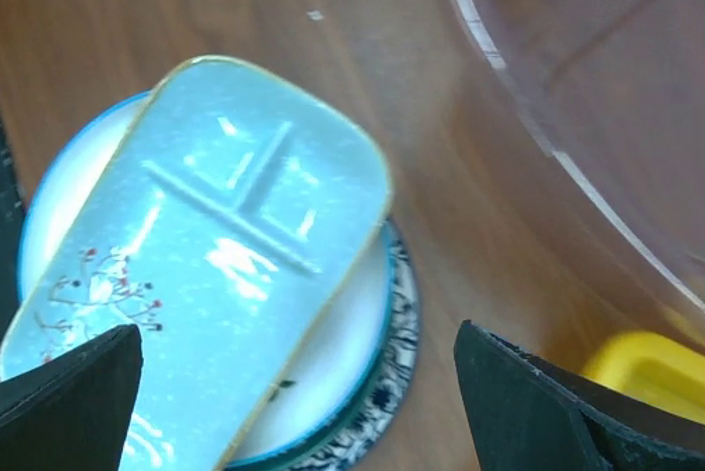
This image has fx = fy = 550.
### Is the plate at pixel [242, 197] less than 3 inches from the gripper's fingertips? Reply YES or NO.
NO.

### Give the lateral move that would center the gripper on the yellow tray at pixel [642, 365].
6.4 inches to the right.

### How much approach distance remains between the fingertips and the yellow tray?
1.9 inches.

